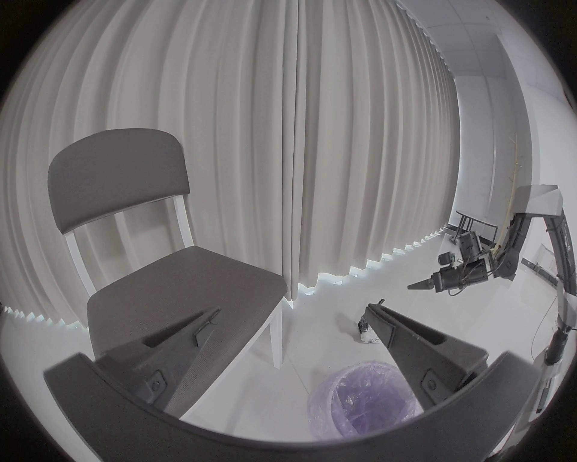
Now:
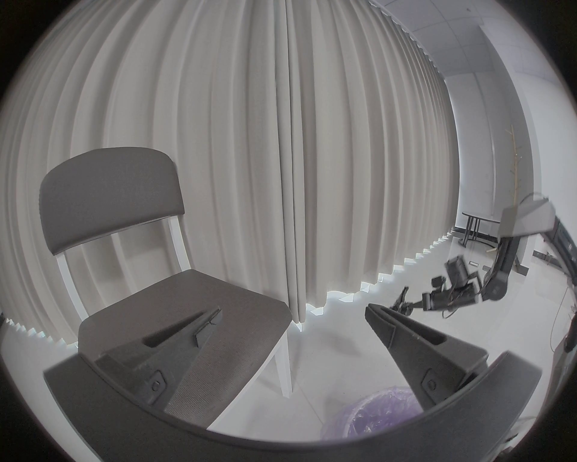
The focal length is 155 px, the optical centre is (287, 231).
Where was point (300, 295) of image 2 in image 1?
[293, 274]
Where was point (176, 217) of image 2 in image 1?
[181, 197]
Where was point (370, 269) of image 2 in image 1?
[360, 255]
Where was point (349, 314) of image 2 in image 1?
[338, 296]
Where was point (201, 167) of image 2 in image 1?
[206, 149]
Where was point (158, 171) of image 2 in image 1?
[166, 152]
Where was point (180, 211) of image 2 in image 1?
[185, 191]
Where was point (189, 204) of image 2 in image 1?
[194, 184]
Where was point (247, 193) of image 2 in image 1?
[249, 176]
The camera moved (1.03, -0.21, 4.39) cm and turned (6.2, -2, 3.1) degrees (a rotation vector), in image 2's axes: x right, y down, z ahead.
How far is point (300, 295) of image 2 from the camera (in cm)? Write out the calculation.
Match in image 1: (293, 274)
Lens distortion: small
Without the rotation = (293, 274) rotated by (-6.2, 2, -3.1) degrees = (302, 292)
Parallax in y = 292 - 295 = -3 px, too small to triangulate
Estimated depth ~ 67.2 cm
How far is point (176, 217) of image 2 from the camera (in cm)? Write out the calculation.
Match in image 1: (181, 197)
Lens distortion: too large to triangulate
Estimated depth ~ 42.0 cm
